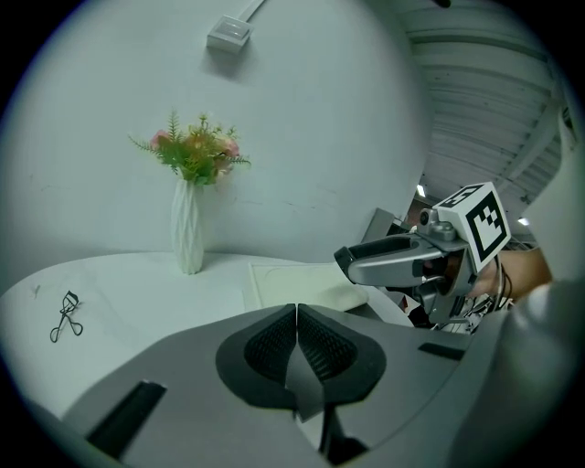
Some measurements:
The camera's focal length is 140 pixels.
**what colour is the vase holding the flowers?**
white

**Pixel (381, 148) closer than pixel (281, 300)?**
No

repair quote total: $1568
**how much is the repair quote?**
the repair quote is $1568.

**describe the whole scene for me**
a gripper reaches over a rounded table that has a vase of flowers, an eyelash curler and a flat cream item on it. on the right, another gripper with a patterned marker cube on it is next to someone's arm. there's a plain wall behind the table and a ribbed ceiling at the upper right.

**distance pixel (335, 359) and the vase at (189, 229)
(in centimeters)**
29.2

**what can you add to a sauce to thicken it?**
a cornstarch slurry

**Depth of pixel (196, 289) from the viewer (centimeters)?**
25.0

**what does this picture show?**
a fisheye view of a table with a vase of flowers and an eyelash curler, with one gripper in front and another off to the right.

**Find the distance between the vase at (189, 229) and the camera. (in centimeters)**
22.9

